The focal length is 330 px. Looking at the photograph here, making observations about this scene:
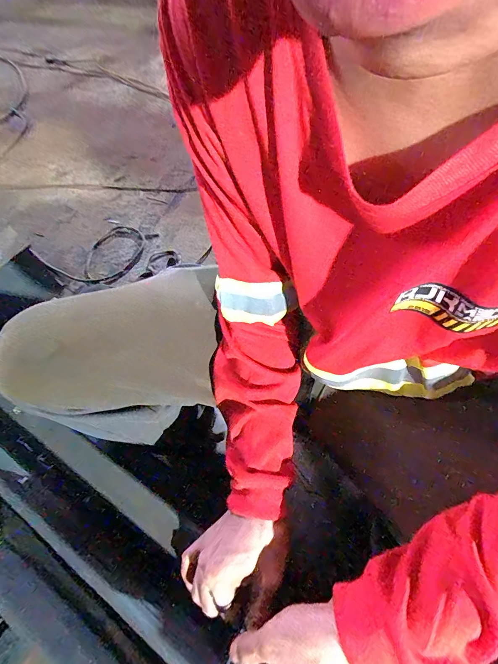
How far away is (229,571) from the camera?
288 mm

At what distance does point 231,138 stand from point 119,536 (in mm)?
469

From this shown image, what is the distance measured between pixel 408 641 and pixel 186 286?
1.190 ft

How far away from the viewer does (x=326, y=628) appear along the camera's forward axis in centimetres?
23.9

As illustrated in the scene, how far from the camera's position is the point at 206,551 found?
12.18 inches

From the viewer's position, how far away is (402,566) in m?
0.250

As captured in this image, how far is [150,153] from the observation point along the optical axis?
1284 mm

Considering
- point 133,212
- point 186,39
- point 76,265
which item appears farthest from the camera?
point 133,212

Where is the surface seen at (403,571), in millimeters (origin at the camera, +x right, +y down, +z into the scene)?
(114, 177, 245)

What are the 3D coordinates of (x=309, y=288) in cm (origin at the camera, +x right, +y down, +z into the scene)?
(5.4, -3.9, 29.5)

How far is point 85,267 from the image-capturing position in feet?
3.304

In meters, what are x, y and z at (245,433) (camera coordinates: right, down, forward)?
(-0.004, 0.103, 0.338)

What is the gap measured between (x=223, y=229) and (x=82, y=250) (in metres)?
0.882

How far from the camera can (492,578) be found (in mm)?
216

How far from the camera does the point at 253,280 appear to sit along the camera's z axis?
0.324m

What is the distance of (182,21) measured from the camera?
0.192 meters

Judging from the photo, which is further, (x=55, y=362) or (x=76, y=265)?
(x=76, y=265)

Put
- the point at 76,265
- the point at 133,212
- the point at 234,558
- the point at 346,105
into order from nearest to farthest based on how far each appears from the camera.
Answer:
the point at 346,105
the point at 234,558
the point at 76,265
the point at 133,212

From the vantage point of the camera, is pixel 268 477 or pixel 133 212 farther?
pixel 133 212

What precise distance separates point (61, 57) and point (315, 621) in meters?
2.336

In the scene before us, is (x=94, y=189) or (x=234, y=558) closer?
(x=234, y=558)

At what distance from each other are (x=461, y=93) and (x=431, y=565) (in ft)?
0.957

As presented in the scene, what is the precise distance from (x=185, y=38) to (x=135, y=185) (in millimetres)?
1119
